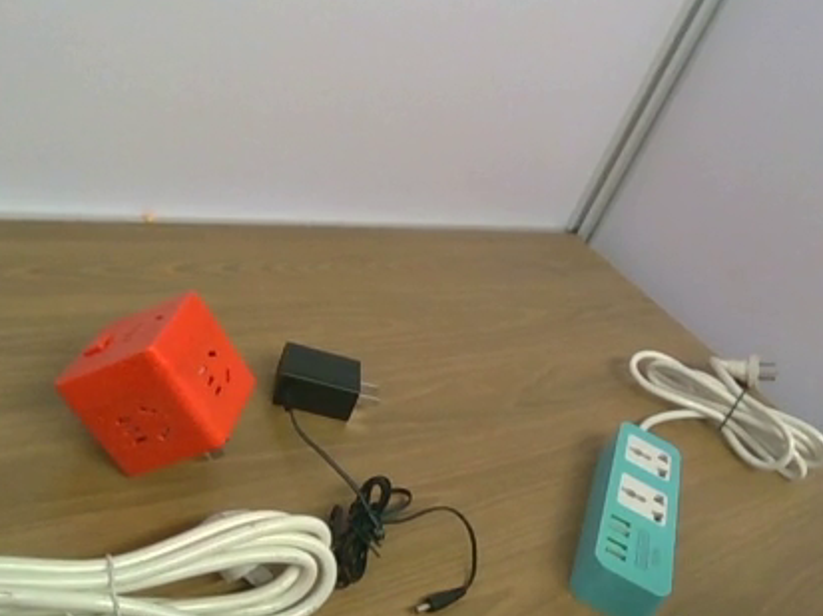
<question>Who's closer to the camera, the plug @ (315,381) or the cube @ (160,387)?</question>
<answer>cube</answer>
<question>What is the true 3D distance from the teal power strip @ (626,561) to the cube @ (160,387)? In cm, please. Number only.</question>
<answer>26.4</answer>
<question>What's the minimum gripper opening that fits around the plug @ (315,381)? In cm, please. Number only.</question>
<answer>3.9</answer>
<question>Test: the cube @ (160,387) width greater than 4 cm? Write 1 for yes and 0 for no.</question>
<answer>1</answer>
